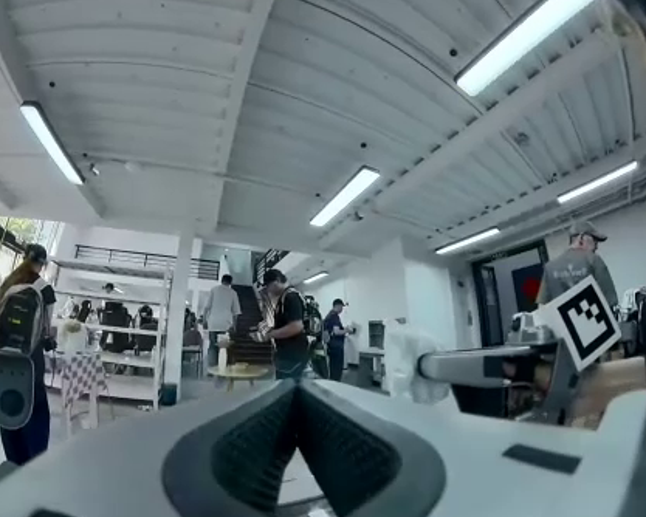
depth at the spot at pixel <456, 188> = 116 in
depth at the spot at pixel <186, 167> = 89 in
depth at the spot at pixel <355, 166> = 101 in
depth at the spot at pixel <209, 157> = 87 in
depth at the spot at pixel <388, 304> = 168 in
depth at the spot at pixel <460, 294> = 183 in
